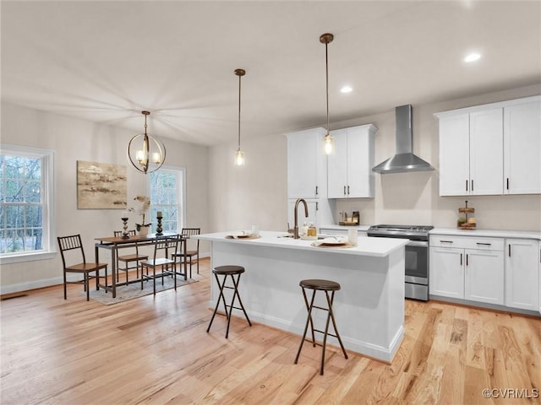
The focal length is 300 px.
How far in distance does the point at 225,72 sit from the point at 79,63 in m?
1.53

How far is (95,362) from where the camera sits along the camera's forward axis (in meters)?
2.47

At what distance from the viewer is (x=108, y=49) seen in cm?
289

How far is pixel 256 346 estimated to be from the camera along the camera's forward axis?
8.96 ft

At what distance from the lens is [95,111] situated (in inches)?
186

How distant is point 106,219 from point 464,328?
5677 mm

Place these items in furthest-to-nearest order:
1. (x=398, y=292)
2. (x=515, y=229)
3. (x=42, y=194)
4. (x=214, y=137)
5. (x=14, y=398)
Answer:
(x=214, y=137), (x=42, y=194), (x=515, y=229), (x=398, y=292), (x=14, y=398)

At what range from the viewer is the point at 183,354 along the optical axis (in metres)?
2.58

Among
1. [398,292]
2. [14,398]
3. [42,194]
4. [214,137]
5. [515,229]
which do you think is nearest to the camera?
[14,398]

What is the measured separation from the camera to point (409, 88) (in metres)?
3.86

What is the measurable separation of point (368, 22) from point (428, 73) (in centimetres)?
138

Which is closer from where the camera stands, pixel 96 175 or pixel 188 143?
pixel 96 175

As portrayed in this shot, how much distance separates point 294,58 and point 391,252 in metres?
2.14

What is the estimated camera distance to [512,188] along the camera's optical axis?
3.68 metres

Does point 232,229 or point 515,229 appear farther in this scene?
point 232,229

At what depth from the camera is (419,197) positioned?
4551 mm

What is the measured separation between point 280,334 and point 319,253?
0.93 m

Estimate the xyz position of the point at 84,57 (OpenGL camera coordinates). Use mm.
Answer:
(-1893, 1472, -3043)

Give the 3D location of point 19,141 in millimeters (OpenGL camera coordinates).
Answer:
(-3777, 924, -4516)

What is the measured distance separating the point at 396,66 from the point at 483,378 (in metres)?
2.99

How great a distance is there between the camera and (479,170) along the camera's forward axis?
152 inches

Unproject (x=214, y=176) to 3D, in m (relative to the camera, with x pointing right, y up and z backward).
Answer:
(-1.39, 0.64, -7.42)

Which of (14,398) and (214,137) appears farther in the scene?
(214,137)
